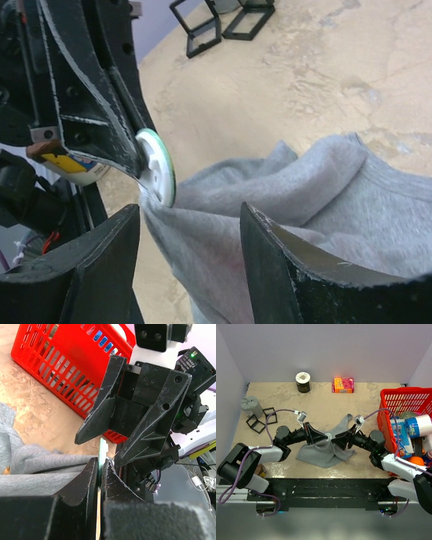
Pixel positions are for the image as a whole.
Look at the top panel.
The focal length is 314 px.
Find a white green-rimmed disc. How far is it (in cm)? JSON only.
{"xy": [156, 175], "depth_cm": 15.0}
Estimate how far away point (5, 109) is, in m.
0.277
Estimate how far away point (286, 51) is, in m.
0.439
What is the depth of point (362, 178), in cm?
28.4
